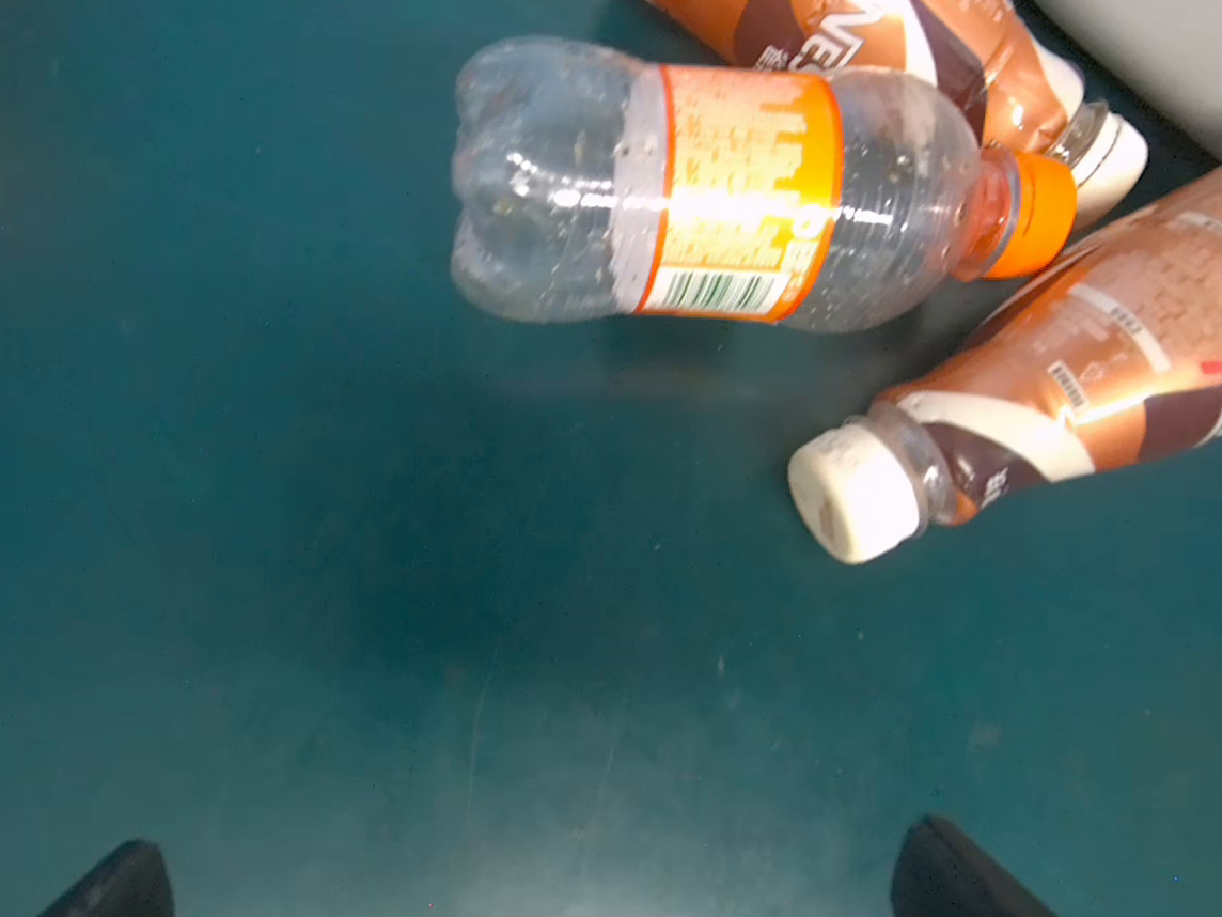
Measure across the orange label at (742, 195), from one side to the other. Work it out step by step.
Physical size ≈ 4.0 cm
Opposite edges: (665, 187), (837, 205)
Size in pixels = √((837 - 665)² + (205 - 187)²) = 173 px
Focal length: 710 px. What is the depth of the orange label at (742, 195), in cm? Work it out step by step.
Depth = focal length × physical size / size in pixels = 710 × 4.0 / 173 = 16.4 cm
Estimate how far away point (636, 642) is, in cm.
19.6
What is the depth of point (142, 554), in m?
0.19
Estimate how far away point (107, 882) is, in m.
0.08
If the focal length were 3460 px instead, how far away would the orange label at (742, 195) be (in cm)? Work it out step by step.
Depth = focal length × physical size / size in pixels = 3460 × 4.0 / 173 = 80.0 cm
